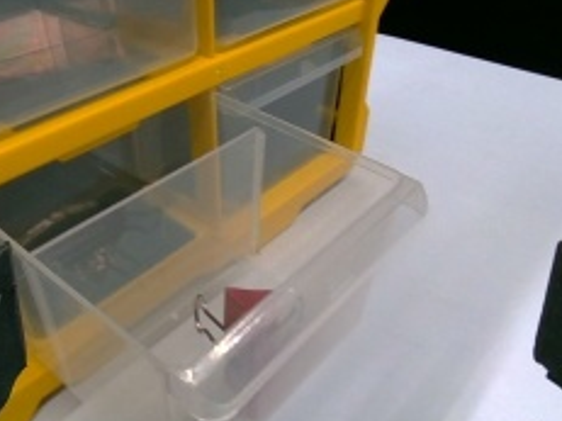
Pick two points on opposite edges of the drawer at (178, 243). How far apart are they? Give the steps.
True size ~ 13.4 cm
Endpoints: (61, 377), (286, 121)
Apparent size = sqrt((286 - 61)**2 + (377 - 121)**2) = 341 px
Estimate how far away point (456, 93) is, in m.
0.481
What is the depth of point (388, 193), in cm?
18.4
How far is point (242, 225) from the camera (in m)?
0.252
